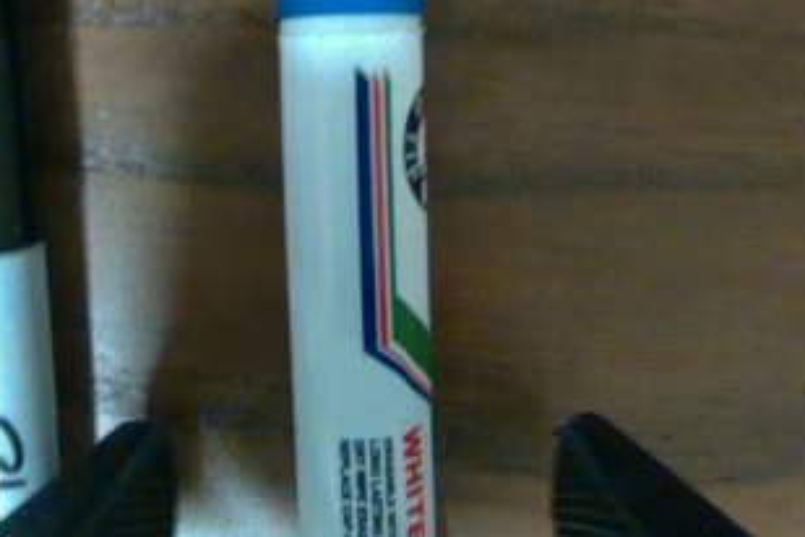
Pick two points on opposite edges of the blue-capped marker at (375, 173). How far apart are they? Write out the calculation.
Real size: about 1.4 cm
Opposite edges: (284, 177), (425, 172)
Apparent size = sqrt((425 - 284)^2 + (177 - 172)^2) = 141 px
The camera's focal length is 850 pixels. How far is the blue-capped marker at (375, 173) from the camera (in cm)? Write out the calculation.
Distance = focal length * real size / apparent size = 850 * 1.4 / 141 = 8.4 cm
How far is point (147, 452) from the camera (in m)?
0.09
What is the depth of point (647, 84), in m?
0.10
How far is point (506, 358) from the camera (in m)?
0.10
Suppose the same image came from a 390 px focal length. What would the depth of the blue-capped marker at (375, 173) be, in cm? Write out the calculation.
Distance = focal length * real size / apparent size = 390 * 1.4 / 141 = 3.9 cm
